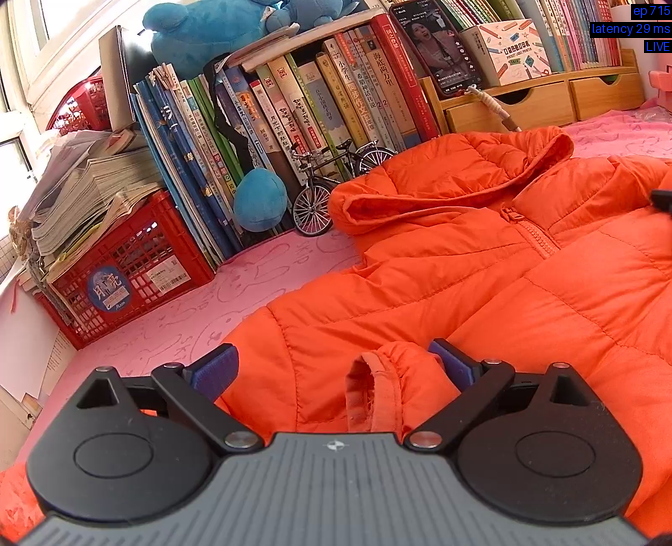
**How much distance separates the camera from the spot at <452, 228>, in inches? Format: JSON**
{"answer_in": 7.3}

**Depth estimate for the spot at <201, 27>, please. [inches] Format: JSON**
{"answer_in": 10.9}

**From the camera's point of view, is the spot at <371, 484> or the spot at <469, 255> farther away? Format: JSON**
{"answer": "spot at <469, 255>"}

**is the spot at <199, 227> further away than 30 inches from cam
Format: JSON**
{"answer": false}

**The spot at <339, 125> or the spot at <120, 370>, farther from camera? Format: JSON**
{"answer": "spot at <339, 125>"}

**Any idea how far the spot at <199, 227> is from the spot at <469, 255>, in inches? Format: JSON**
{"answer_in": 13.3}

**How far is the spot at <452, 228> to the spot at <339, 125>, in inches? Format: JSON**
{"answer_in": 11.4}

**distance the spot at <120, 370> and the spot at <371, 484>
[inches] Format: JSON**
{"answer_in": 14.4}

